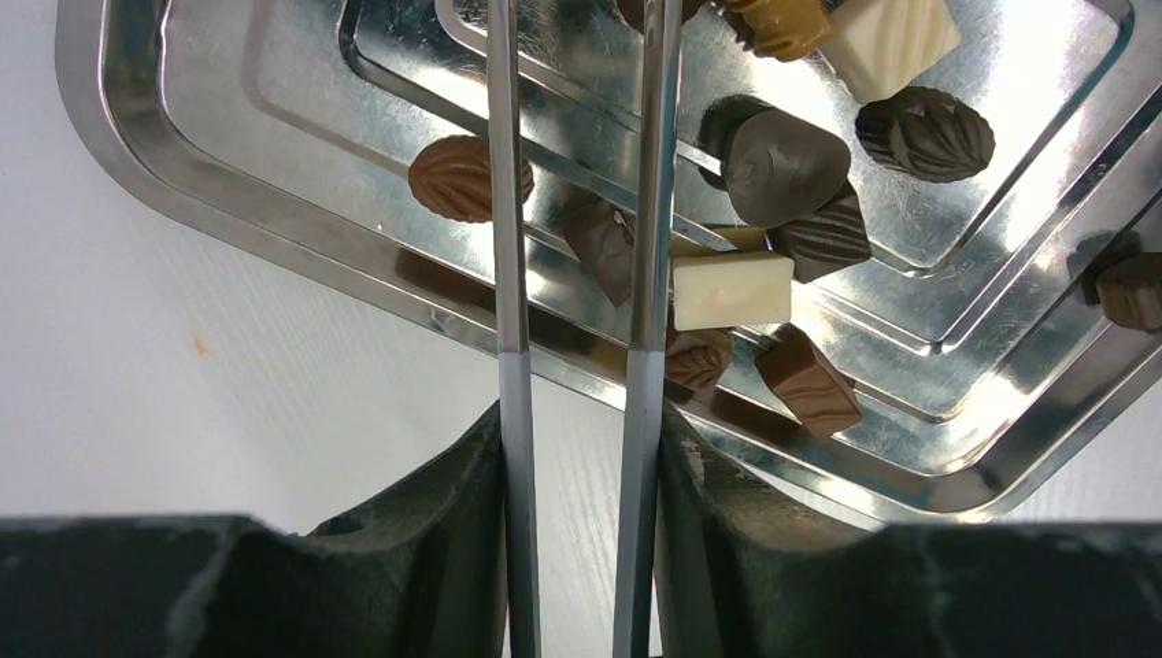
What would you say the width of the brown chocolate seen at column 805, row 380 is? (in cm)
2.0 centimetres

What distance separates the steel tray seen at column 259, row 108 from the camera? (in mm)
About 175 millimetres from the camera.

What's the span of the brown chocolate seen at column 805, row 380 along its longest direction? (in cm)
It's 3.7 centimetres long.

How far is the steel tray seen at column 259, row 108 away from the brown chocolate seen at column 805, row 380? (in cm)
18.9 centimetres

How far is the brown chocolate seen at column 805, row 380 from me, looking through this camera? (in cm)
Somewhere near 19.6 centimetres.

